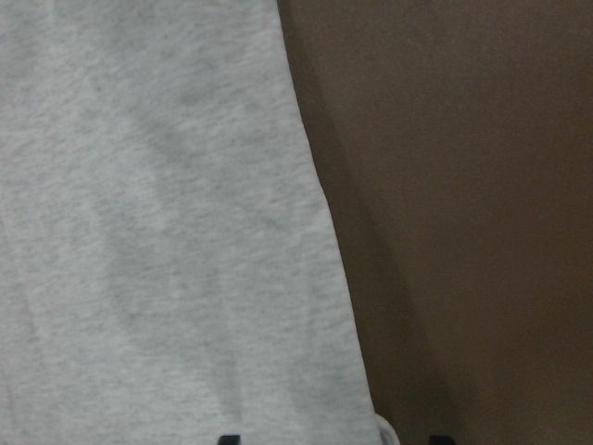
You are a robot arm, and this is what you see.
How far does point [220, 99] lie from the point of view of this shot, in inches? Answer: 6.5
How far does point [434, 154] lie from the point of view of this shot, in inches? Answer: 6.0
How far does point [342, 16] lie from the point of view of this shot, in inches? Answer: 6.1
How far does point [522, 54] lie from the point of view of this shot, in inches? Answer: 5.7
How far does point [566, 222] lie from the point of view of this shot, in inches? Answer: 5.8
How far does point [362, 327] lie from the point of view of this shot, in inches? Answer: 6.5
